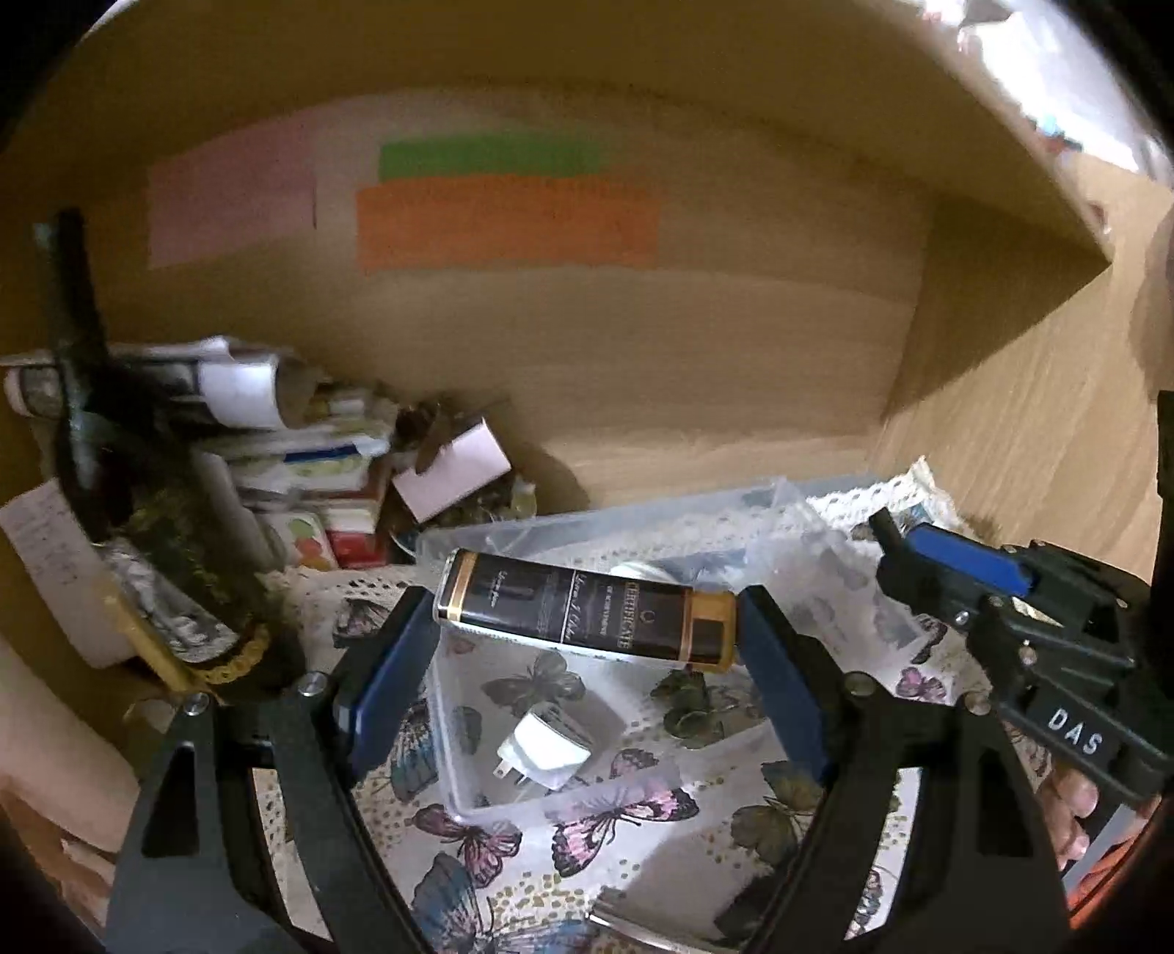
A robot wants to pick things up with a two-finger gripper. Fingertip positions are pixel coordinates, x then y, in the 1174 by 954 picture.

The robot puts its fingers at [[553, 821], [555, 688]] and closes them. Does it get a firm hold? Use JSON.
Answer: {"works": false, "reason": "blocked"}

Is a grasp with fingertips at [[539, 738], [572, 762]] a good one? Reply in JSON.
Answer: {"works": false, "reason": "too_narrow"}

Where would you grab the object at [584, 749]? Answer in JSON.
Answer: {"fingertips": [[489, 769], [596, 742]]}

